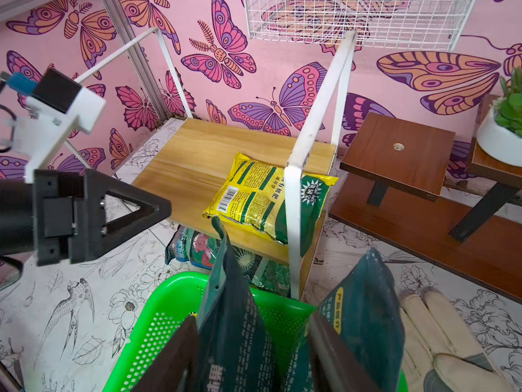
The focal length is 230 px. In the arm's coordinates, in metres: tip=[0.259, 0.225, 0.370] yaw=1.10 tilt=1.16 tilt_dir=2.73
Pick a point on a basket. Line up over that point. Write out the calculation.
Basket: at (176, 297)
Going straight down, the gripper lands at: (279, 374)
Gap right in the picture ≈ -0.178 m
Gap up in the picture ≈ 0.109 m
Picture right, in the arm's axes = (cos(yaw), sin(yaw)) = (cos(1.10), sin(1.10)) = (0.454, 0.891)
Picture up, in the arm's axes = (-sin(yaw), cos(yaw)) = (-0.891, 0.454)
Move = gap right × picture right + gap up × picture up = -0.178 × (0.454, 0.891) + 0.109 × (-0.891, 0.454) = (-0.178, -0.109) m
Goal = tip + move = (0.259, 0.225) + (-0.178, -0.109) = (0.081, 0.116) m
Distance to move = √((-0.178)² + (-0.109)²) = 0.209 m
Lined up before the move (within 0.02 m)? 0.209 ≥ 0.02, so no
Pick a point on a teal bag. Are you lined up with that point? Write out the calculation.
Teal bag: at (236, 374)
Going straight down, the gripper lands at: (279, 374)
Gap right in the picture ≈ -0.026 m
Gap up in the picture ≈ -0.006 m
Picture right, in the arm's axes = (cos(yaw), sin(yaw)) = (cos(1.10), sin(1.10)) = (0.454, 0.891)
Picture up, in the arm's axes = (-sin(yaw), cos(yaw)) = (-0.891, 0.454)
Move = gap right × picture right + gap up × picture up = -0.026 × (0.454, 0.891) + (-0.006) × (-0.891, 0.454) = (-0.006, -0.026) m
Goal = tip + move = (0.259, 0.225) + (-0.006, -0.026) = (0.253, 0.199) m
Distance to move = √((-0.006)² + (-0.026)²) = 0.027 m
Lined up (within 0.02 m)? 0.027 ≥ 0.02, so no
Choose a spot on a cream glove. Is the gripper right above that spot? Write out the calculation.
Cream glove: at (452, 378)
Going straight down, the gripper lands at: (279, 374)
Gap right in the picture ≈ 0.239 m
Gap up in the picture ≈ 0.008 m
Picture right, in the arm's axes = (cos(yaw), sin(yaw)) = (cos(1.10), sin(1.10)) = (0.454, 0.891)
Picture up, in the arm's axes = (-sin(yaw), cos(yaw)) = (-0.891, 0.454)
Move = gap right × picture right + gap up × picture up = 0.239 × (0.454, 0.891) + 0.008 × (-0.891, 0.454) = (0.101, 0.217) m
Goal = tip + move = (0.259, 0.225) + (0.101, 0.217) = (0.360, 0.442) m
Distance to move = √(0.101² + 0.217²) = 0.239 m
Lined up (within 0.02 m)? 0.239 ≥ 0.02, so no
